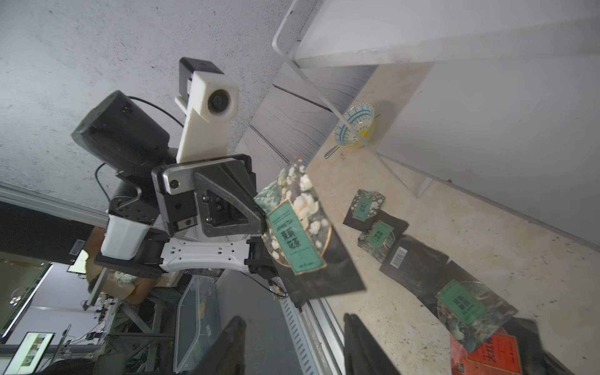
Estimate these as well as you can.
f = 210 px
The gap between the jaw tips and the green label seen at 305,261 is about 2.2 inches.
